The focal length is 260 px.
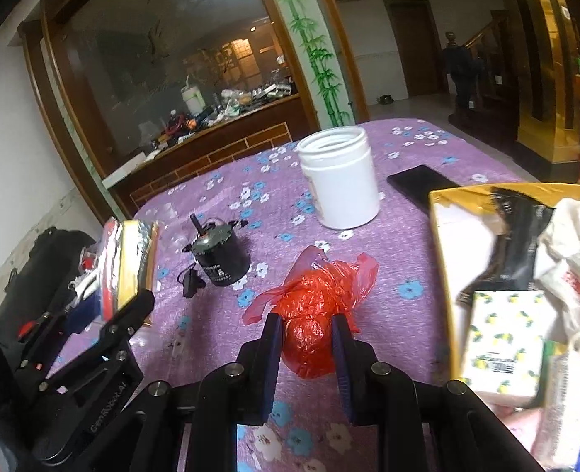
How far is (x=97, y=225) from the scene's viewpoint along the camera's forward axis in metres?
1.418

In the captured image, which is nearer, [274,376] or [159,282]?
[274,376]

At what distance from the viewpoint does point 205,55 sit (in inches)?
40.93

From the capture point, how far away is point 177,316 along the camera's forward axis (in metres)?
0.283

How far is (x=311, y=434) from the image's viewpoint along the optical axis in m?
0.139

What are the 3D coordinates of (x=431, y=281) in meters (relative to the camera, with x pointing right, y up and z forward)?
(0.129, -0.040, 0.205)

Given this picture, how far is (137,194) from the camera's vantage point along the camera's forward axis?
1.283 metres

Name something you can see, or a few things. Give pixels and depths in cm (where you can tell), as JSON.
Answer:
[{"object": "crumpled red plastic bag", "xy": [312, 302], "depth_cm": 12.1}, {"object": "white open jar", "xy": [341, 181], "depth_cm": 26.9}, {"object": "yellow cardboard box", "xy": [440, 227]}]

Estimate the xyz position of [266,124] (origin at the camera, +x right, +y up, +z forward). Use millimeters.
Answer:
(-115, 522, 1116)

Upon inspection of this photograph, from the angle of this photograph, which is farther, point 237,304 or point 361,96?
point 361,96

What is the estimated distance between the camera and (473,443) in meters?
0.036

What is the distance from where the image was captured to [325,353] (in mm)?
112

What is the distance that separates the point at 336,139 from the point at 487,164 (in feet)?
0.891

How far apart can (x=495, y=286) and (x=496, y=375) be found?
0.231 feet

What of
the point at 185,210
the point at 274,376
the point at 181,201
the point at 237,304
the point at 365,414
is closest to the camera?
the point at 365,414

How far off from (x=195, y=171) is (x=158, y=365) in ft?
3.703

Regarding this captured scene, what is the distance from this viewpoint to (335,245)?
0.284 metres

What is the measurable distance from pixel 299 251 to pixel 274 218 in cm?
11.0
